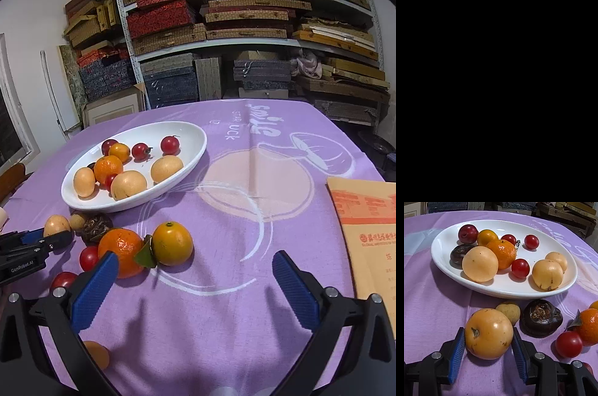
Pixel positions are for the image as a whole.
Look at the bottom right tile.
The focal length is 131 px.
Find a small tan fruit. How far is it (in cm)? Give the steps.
Location: (509, 311)
Opposite edges: (502, 303), (519, 319)
Size in the image = sqrt((519 - 502)**2 + (319 - 303)**2) = 23 px
Actual size ~ 2.4 cm
Depth = focal length * actual size / size in the image = 131 * 2.4 / 23 = 13.7 cm
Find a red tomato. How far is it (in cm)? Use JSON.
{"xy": [569, 344], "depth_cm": 10.7}
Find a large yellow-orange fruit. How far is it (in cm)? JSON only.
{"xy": [489, 333], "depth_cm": 9.8}
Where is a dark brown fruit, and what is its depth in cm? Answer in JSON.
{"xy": [542, 318], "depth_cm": 12.9}
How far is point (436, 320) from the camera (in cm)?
13.9
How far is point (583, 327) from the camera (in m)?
0.113
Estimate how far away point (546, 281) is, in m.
0.155
